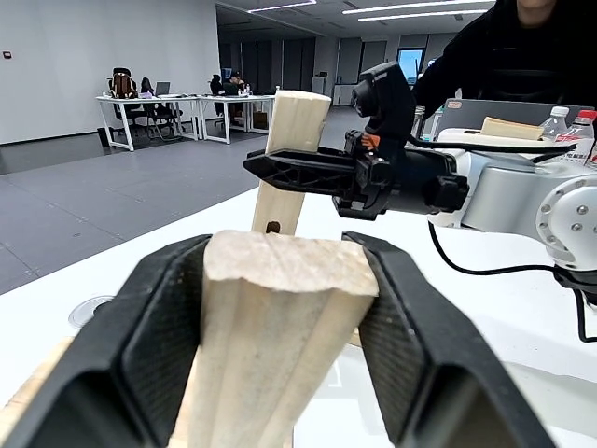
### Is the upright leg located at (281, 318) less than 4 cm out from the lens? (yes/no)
no

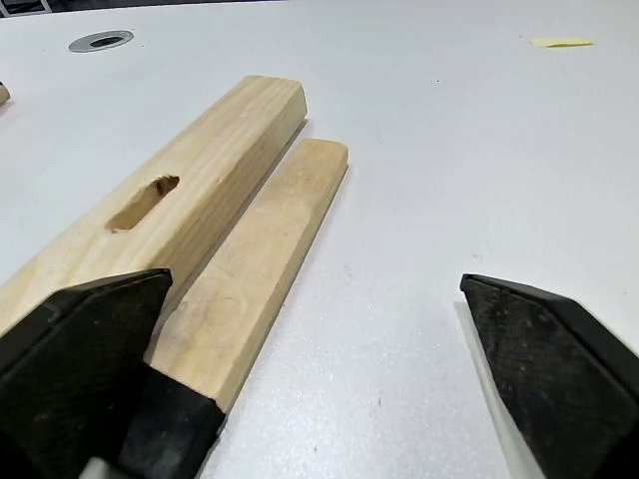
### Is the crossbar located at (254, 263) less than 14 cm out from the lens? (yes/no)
yes

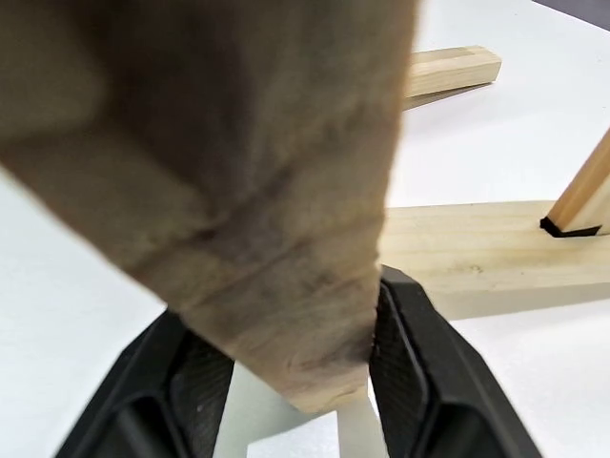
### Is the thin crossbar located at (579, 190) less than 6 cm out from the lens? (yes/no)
no

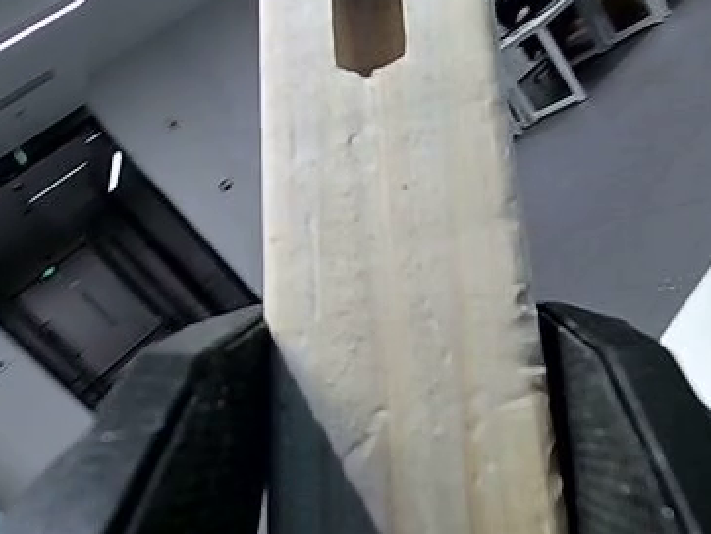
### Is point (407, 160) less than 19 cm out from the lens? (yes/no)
yes

